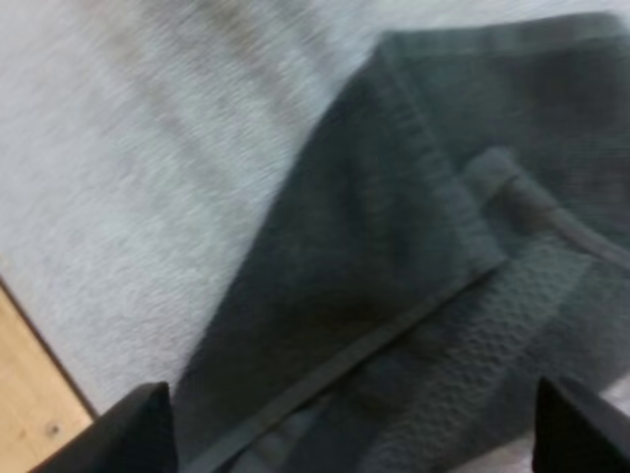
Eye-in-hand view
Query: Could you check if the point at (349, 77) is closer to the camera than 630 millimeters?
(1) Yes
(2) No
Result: (1)
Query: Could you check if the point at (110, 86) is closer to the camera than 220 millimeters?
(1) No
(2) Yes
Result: (1)
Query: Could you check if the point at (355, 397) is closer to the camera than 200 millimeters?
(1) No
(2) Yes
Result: (1)
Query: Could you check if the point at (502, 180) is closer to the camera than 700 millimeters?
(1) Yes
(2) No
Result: (1)
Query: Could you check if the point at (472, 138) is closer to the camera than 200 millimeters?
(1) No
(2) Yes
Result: (1)
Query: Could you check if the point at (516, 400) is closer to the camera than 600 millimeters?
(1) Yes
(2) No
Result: (1)
